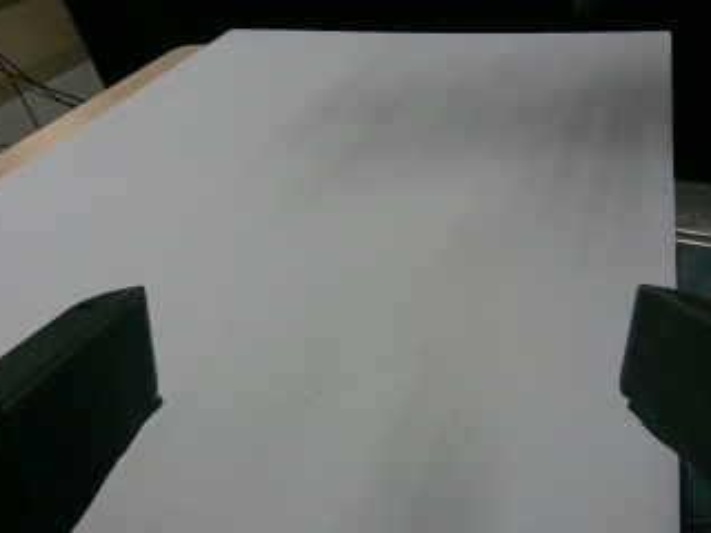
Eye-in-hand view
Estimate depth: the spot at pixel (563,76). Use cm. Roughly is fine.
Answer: Around 44 cm.
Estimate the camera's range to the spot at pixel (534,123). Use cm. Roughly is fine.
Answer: I'd estimate 38 cm.
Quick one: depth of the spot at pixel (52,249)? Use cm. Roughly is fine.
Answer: Its depth is about 33 cm.
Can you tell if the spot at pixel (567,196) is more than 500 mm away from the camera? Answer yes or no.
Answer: no
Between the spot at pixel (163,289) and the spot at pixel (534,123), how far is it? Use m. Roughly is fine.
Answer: They're about 0.30 m apart.
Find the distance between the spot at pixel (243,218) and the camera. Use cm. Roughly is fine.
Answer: 33 cm from the camera.
